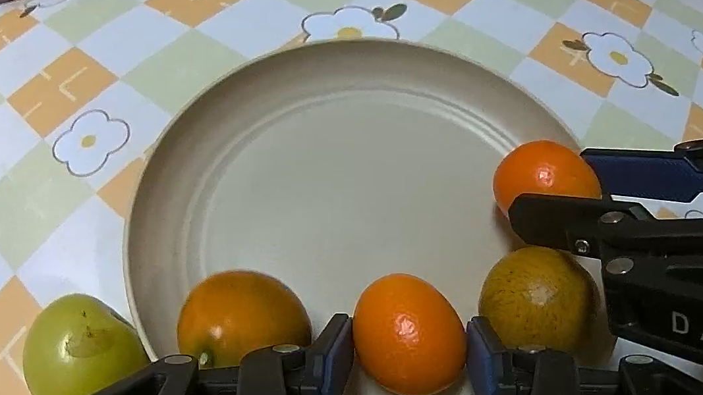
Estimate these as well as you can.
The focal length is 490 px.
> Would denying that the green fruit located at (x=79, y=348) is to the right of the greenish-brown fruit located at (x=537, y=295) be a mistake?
no
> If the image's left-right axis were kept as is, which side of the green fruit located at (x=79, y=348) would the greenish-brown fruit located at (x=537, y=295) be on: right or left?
right
